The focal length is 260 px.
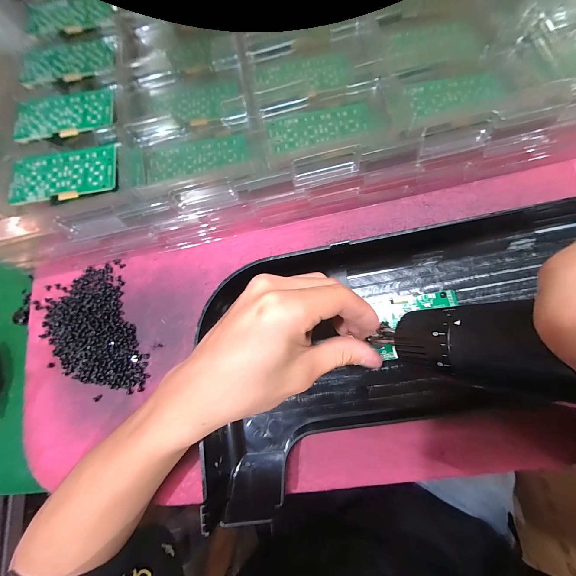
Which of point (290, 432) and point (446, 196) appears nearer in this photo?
point (290, 432)

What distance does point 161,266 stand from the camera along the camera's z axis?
27.1 cm

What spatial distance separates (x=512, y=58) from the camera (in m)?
0.228

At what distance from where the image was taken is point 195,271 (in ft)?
0.863

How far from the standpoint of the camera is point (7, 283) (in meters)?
0.288

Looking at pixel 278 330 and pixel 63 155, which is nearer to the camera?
pixel 278 330

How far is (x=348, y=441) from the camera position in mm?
217

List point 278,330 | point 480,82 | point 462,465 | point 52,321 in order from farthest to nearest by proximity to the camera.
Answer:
point 52,321, point 480,82, point 462,465, point 278,330

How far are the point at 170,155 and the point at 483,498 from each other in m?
0.571

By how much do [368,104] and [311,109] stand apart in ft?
0.174

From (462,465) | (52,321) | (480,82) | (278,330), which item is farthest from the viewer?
(52,321)

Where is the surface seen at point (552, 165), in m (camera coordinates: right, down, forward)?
(0.244, -0.113, 0.242)

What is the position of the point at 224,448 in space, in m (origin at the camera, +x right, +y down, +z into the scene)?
(-0.050, 0.126, 0.206)

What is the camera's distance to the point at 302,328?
5.27 inches

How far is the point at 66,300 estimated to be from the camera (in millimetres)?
265

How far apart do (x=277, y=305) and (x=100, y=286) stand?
0.233 m

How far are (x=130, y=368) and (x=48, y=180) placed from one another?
18.3cm

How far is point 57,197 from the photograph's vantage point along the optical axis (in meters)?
0.233

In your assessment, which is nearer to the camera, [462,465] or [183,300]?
[462,465]

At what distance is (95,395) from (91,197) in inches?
7.13

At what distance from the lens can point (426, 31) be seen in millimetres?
254

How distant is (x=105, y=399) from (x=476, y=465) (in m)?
0.316

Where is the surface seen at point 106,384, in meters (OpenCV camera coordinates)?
(-0.170, 0.090, 0.245)
